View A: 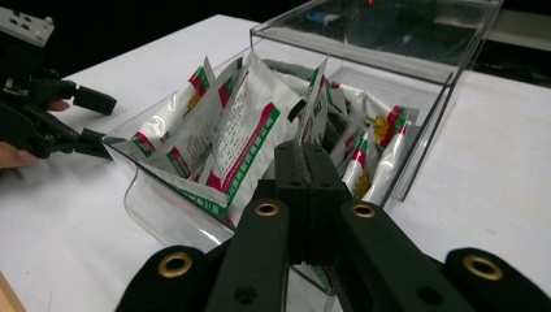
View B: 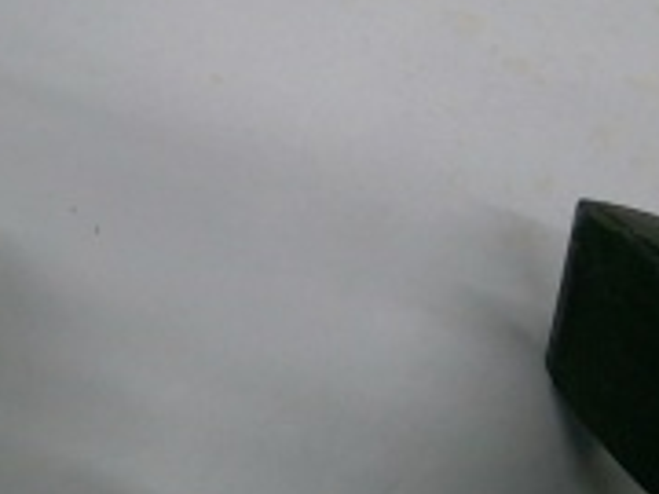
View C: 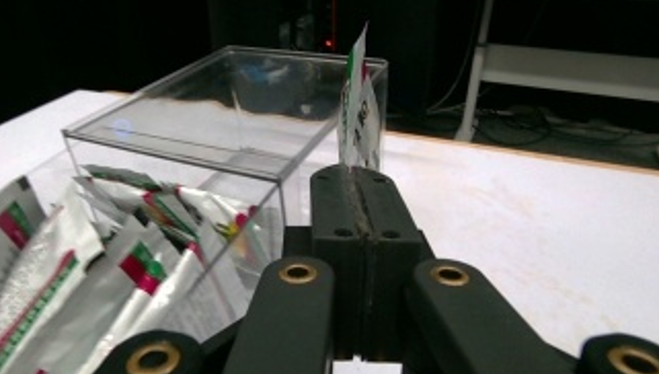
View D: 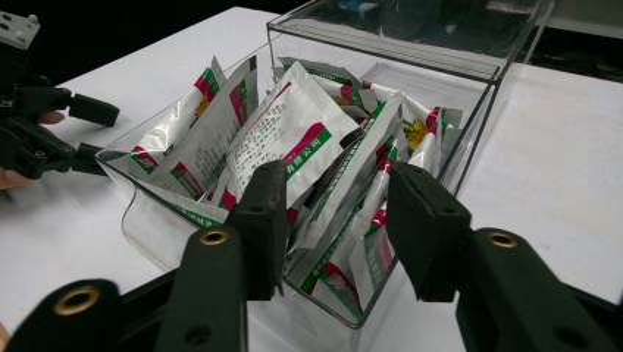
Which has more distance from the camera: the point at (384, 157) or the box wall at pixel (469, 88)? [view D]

box wall at pixel (469, 88)

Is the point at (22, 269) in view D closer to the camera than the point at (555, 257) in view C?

Yes

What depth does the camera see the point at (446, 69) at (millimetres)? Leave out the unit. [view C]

1943

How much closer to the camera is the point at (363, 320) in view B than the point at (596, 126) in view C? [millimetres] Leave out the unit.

1872

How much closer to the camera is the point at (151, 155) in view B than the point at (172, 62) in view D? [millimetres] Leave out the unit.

328

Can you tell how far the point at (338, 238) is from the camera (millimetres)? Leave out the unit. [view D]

115

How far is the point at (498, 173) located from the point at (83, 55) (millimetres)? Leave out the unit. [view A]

1089

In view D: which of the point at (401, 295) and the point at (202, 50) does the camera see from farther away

point at (202, 50)

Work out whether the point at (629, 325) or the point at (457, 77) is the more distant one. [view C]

point at (457, 77)

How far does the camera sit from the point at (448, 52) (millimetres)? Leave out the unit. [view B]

130

